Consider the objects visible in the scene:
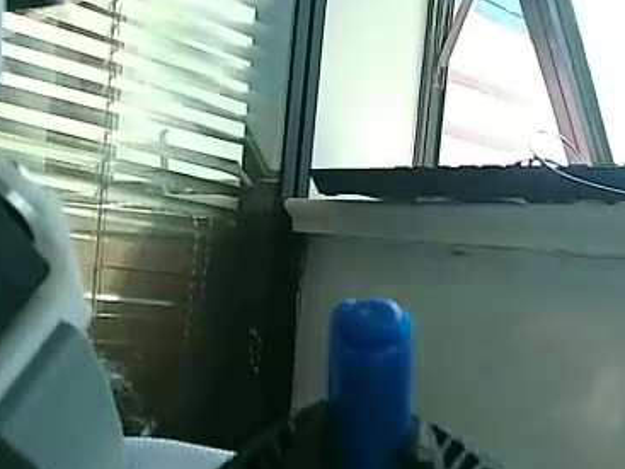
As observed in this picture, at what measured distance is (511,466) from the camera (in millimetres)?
541

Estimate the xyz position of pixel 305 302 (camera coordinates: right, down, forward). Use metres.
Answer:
(-0.007, 0.067, 0.759)

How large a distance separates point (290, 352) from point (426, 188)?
262mm

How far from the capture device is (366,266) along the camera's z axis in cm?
68.8

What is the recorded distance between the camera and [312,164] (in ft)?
2.543

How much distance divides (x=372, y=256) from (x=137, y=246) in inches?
8.32

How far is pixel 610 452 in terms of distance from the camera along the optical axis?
47.7 cm

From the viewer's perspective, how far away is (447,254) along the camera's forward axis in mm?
609

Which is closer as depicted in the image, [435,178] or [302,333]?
[435,178]

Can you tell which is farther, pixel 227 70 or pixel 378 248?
pixel 227 70

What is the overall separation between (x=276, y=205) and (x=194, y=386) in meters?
0.191

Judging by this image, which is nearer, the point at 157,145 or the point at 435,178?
the point at 435,178

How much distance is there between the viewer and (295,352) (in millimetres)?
767

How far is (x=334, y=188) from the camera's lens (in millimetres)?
661

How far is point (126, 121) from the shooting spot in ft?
2.347

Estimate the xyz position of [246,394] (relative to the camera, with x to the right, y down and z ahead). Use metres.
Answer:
(-0.066, 0.159, 0.771)

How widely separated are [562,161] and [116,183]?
0.601 m
